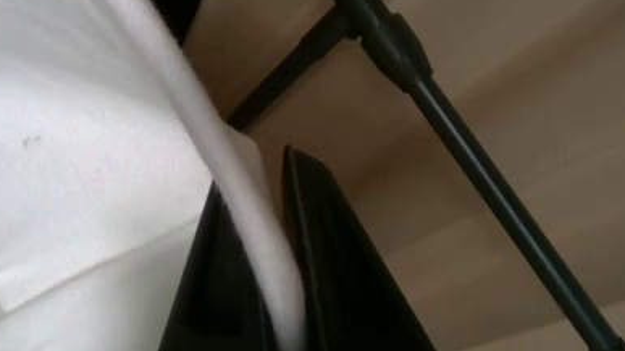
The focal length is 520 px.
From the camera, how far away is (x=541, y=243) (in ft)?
1.188

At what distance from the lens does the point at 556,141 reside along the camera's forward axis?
0.550m

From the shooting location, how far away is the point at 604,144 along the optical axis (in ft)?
1.729

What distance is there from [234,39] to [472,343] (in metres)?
0.489

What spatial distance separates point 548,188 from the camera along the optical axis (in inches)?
22.27

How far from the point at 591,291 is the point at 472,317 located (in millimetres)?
132

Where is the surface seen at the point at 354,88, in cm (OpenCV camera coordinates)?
(4.8, -10.3, 64.7)

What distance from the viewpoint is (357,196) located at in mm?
698

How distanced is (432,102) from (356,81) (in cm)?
27.7

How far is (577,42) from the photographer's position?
532 mm

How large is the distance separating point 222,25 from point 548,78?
1.274ft

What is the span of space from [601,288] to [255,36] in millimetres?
482

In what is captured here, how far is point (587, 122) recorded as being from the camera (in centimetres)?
53.2

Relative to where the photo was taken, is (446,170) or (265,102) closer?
(265,102)

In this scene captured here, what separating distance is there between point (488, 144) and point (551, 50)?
0.351 ft

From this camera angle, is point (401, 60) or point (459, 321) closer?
point (401, 60)

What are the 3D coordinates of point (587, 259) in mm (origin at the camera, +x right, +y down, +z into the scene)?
(276, 87, 578)

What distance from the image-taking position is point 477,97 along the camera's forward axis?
1.956 ft

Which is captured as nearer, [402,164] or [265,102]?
[265,102]

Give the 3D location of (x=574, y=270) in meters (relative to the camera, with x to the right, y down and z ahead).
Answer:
(0.268, 0.100, 0.588)

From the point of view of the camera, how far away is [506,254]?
0.611m
